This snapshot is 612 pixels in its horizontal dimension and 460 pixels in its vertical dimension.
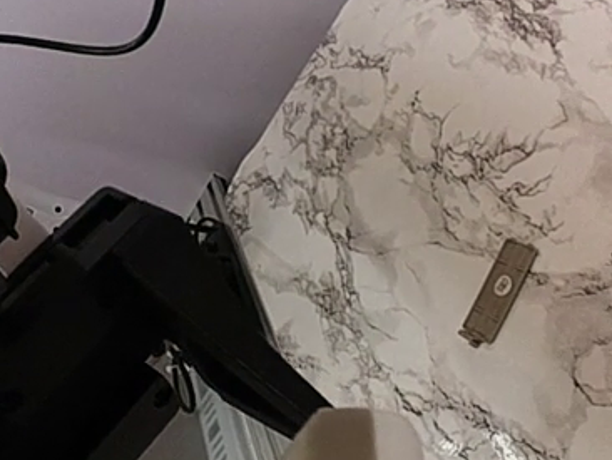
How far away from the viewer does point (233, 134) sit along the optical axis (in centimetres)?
73.7

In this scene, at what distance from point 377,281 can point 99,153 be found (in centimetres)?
46.3

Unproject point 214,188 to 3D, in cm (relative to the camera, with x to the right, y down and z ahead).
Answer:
(-11.8, -5.4, 74.2)

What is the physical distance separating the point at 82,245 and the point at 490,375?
213 mm

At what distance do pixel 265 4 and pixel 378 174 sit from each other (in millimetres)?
345

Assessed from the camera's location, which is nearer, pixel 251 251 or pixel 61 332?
pixel 61 332

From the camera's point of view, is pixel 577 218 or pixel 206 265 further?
pixel 577 218

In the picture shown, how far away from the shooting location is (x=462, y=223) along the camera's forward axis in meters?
0.34

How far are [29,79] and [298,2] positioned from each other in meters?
0.35

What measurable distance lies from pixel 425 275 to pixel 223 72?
0.45 meters

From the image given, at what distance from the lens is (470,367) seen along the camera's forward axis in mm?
292

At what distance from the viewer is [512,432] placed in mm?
253

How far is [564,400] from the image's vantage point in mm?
237

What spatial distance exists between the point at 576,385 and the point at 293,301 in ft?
0.88

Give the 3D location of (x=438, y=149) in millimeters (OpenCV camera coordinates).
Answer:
(92, -55, 387)

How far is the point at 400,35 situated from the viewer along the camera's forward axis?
1.621 feet

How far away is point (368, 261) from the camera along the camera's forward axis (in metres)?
0.41

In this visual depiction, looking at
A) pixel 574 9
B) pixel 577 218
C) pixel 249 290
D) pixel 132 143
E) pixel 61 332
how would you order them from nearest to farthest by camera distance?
pixel 61 332 → pixel 577 218 → pixel 574 9 → pixel 249 290 → pixel 132 143

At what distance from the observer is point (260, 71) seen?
70.6 cm

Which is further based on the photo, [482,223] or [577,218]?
[482,223]

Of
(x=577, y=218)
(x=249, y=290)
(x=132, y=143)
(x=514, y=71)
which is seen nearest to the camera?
(x=577, y=218)

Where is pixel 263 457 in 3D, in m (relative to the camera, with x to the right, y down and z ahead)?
(-0.032, 0.173, 0.416)

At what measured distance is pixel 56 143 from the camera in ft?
2.23
